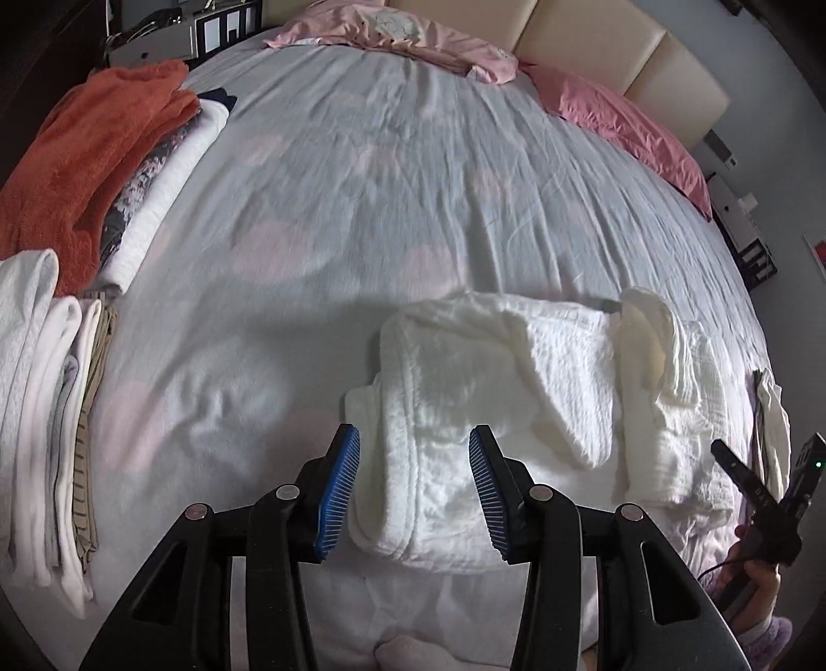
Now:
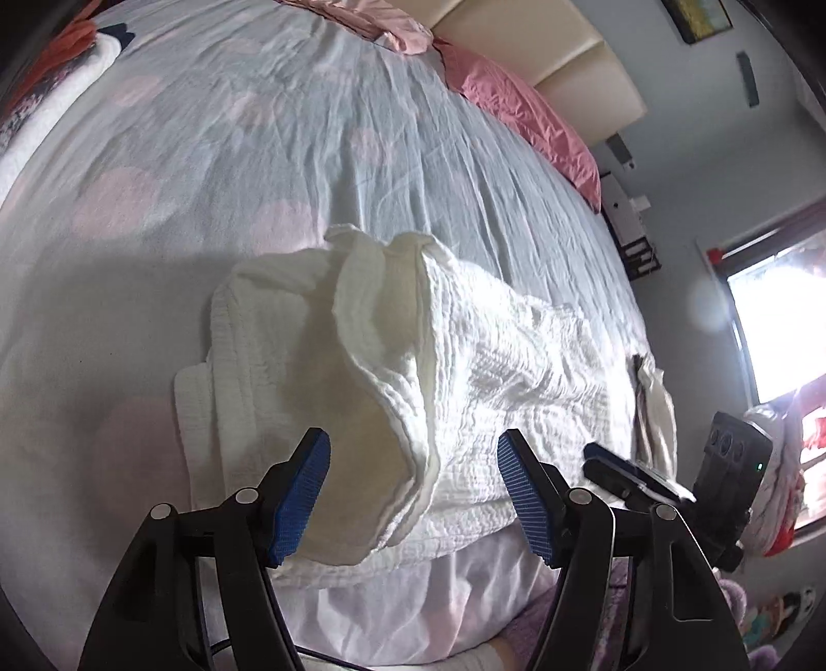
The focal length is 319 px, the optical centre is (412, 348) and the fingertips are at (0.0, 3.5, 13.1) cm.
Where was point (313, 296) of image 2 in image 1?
[468, 334]
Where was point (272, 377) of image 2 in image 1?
[431, 398]
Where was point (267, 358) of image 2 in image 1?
[428, 384]
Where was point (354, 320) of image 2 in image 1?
[503, 354]
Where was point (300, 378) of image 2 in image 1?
[456, 399]
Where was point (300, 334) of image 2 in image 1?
[457, 365]
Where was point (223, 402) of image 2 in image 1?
[388, 418]
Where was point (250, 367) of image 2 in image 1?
[413, 390]
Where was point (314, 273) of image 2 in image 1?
[467, 316]
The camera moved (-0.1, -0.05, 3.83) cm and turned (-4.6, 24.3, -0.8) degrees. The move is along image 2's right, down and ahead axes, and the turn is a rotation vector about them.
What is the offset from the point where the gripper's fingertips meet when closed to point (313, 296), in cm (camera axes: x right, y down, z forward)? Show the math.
Match in image 1: (468, 334)
Lens distortion: too large to triangulate
Estimated depth ≈ 15.9 cm
Right of the camera ≈ -5.2 cm
Down from the camera ≈ -2.7 cm
From the fingertips = (right, down, depth) − fingertips = (-5.2, -2.7, 15.9) − (0.0, 3.5, 13.1) = (-5.2, -6.2, 2.8) cm
Between the fingers? no
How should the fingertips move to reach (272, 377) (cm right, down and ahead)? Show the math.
Match in image 1: (431, 398)
Lens distortion: too large to triangulate
Estimated depth ≈ 14.8 cm
Right of the camera ≈ -7.0 cm
Down from the camera ≈ 1.4 cm
From the fingertips = (right, down, depth) − fingertips = (-7.0, 1.4, 14.8) − (0.0, 3.5, 13.1) = (-7.0, -2.1, 1.7) cm
Between the fingers? no
